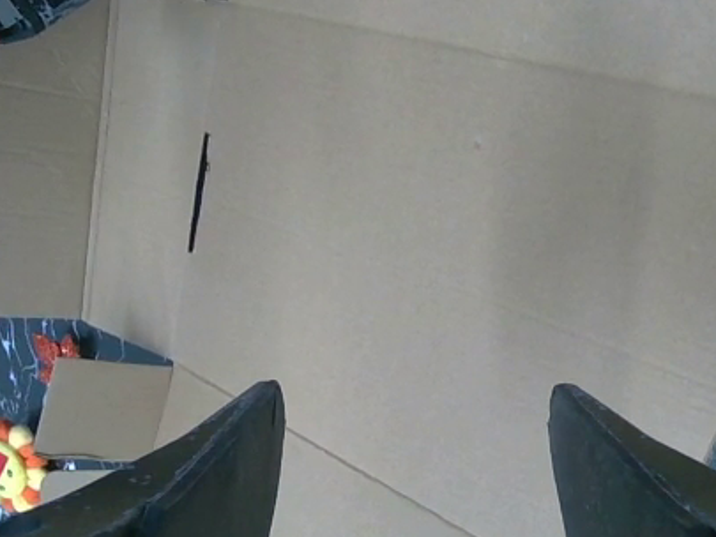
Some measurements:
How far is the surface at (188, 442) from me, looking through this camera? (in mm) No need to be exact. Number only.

109

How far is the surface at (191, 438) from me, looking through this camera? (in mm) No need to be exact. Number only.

112

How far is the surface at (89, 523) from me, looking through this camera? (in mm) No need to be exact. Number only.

78

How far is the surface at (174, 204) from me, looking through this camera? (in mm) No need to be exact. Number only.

360

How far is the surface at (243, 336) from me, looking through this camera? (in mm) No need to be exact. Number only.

338

